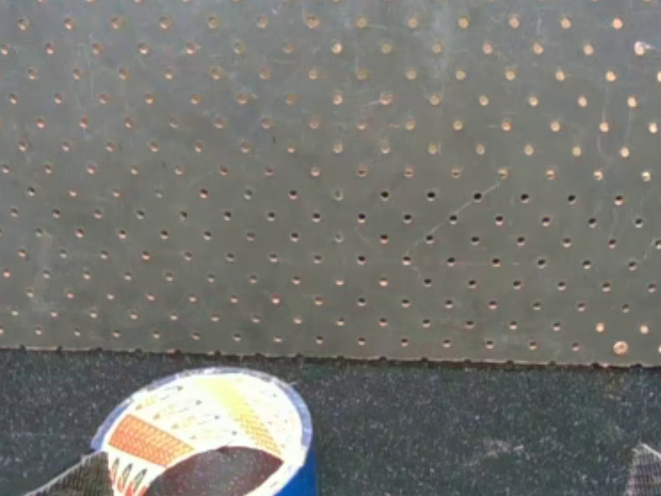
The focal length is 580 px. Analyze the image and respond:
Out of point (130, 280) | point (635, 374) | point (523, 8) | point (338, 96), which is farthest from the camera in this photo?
point (130, 280)

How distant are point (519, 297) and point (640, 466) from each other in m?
0.24

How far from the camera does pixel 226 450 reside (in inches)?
11.72

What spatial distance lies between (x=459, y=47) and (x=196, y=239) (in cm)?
17.9

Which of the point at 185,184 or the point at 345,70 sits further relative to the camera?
the point at 185,184

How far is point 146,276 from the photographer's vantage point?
1.175 feet

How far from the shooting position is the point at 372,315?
13.53 inches

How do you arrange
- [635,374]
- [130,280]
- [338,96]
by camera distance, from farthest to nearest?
[130,280] > [635,374] > [338,96]

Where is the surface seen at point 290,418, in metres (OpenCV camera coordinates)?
(-0.017, 0.075, 0.255)

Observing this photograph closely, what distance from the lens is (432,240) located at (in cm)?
32.3

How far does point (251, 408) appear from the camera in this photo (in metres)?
0.28

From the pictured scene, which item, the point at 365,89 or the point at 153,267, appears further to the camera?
the point at 153,267

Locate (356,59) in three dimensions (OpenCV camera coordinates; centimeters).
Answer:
(1.4, -9.5, 29.9)

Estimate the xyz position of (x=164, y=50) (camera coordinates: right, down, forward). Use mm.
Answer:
(-86, -102, 314)

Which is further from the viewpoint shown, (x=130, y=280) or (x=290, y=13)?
(x=130, y=280)

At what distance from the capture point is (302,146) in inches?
12.52

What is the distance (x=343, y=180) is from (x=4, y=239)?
21.0 centimetres

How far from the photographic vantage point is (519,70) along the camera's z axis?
0.29 m

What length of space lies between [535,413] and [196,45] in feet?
0.87

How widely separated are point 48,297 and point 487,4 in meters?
0.30

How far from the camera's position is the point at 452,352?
1.128 feet

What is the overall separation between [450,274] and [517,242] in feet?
0.14

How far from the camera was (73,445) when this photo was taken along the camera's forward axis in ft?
1.01
